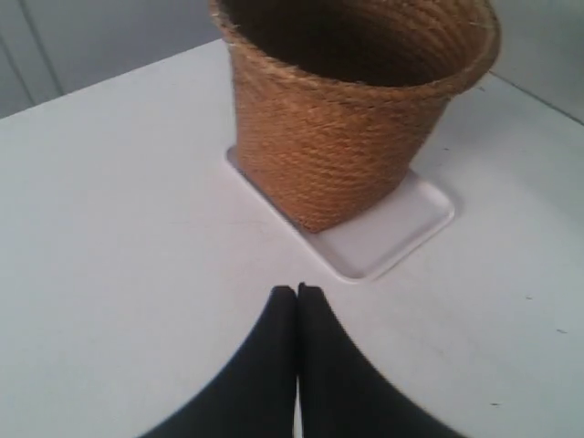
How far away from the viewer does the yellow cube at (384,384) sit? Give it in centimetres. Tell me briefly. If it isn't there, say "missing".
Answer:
missing
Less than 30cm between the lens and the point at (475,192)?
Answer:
no
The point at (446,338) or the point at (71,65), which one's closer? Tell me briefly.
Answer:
The point at (446,338) is the nearer one.
